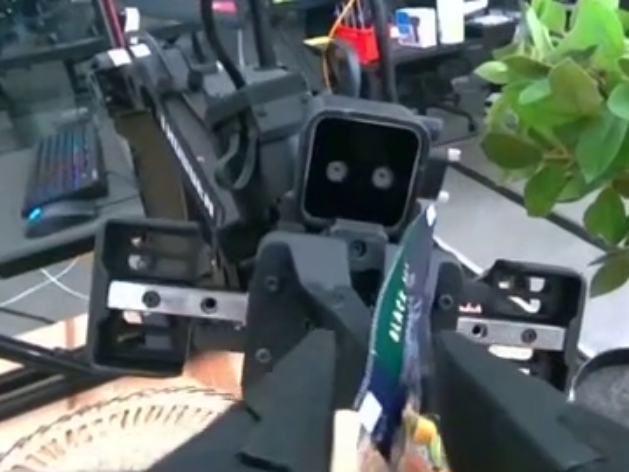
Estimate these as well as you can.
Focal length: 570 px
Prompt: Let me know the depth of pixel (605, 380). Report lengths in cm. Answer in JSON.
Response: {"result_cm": 49.2}

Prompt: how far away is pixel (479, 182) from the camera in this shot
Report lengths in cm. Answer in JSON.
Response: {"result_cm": 314.4}

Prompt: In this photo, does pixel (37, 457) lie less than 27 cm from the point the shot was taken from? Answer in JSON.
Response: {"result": false}

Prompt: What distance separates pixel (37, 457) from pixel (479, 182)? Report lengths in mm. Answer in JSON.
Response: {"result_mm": 2860}

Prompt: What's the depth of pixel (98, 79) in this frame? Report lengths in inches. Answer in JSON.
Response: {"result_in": 18.0}

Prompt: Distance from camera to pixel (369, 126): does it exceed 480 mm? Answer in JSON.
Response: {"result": false}

